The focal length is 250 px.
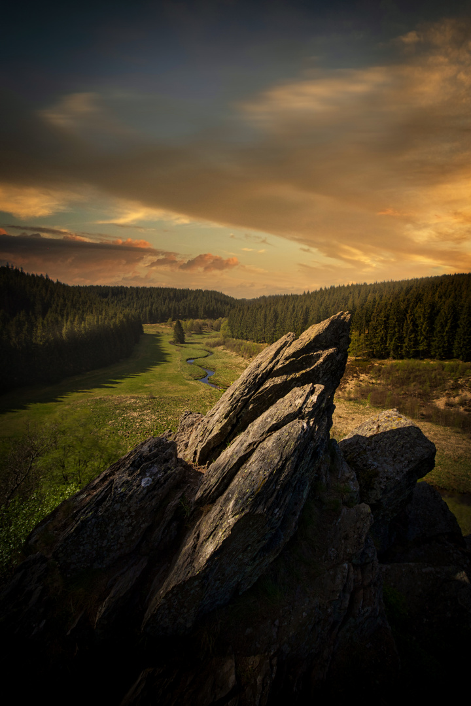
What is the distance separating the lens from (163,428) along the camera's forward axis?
51594 mm

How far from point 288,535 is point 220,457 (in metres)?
5.17

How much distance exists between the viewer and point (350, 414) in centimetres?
6209

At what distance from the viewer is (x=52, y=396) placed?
224 feet

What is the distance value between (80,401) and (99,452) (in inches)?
1194

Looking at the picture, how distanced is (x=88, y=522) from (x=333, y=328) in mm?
18710

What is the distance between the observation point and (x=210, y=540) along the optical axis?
1033 centimetres

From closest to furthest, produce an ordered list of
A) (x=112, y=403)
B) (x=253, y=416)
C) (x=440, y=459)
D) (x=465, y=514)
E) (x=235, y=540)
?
(x=235, y=540)
(x=253, y=416)
(x=465, y=514)
(x=440, y=459)
(x=112, y=403)

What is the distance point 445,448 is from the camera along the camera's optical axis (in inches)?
1826

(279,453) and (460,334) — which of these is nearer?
(279,453)

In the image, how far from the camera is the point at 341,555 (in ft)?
43.7

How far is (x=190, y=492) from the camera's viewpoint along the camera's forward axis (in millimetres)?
13781

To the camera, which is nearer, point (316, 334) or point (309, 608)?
point (309, 608)

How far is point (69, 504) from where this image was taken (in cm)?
1302

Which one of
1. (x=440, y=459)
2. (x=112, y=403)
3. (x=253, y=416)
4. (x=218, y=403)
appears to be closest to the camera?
(x=253, y=416)

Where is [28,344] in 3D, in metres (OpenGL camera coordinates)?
(-61.41, 2.62, -73.44)

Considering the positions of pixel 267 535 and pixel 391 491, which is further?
pixel 391 491

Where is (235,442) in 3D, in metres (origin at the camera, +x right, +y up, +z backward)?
(0.02, -5.40, -14.86)

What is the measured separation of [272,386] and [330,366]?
4.69 metres

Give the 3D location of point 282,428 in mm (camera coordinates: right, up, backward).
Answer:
(2532, -4034, -13219)

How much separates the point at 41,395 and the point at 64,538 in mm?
73375

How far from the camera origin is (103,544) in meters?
10.9

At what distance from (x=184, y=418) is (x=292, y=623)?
16.3 m
